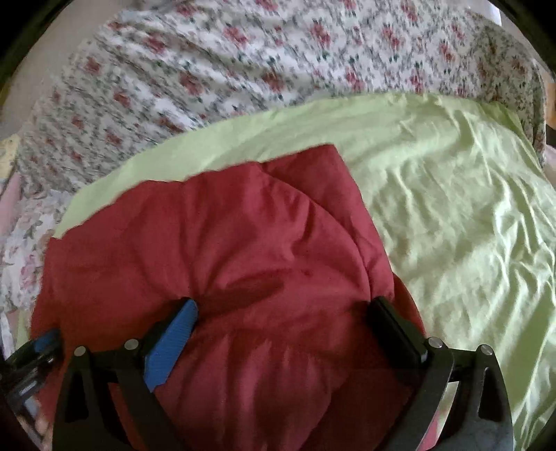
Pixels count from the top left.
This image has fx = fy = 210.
The picture puts the green sheet located at column 452, row 208 at a depth of 17.4 centimeters.
The distance separating the spot at pixel column 279, row 316 and the green sheet located at column 452, row 208 is roughly 21.0 centimeters.
Relative to the camera, the spot at pixel column 326, row 309 sits at a depth of 10.0 centimeters.
